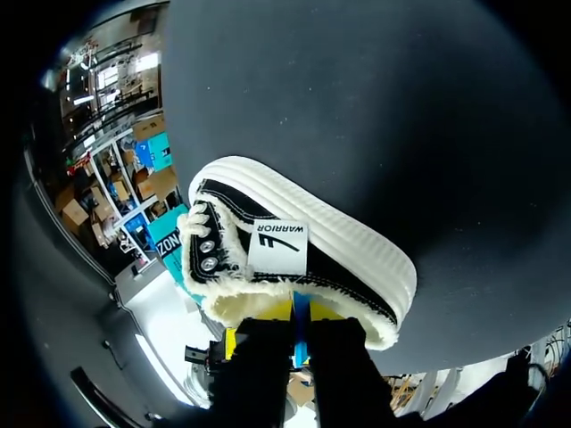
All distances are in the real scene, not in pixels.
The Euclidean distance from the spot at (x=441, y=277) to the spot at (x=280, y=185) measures 14 centimeters.
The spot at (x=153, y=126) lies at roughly 96 centimeters from the camera.
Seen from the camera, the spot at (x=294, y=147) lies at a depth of 13 centimeters.
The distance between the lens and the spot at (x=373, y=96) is 7 centimeters.
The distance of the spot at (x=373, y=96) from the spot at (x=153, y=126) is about 162 centimeters.
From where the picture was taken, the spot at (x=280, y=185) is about 14 centimeters away.
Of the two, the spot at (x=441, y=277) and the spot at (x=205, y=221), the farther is the spot at (x=205, y=221).
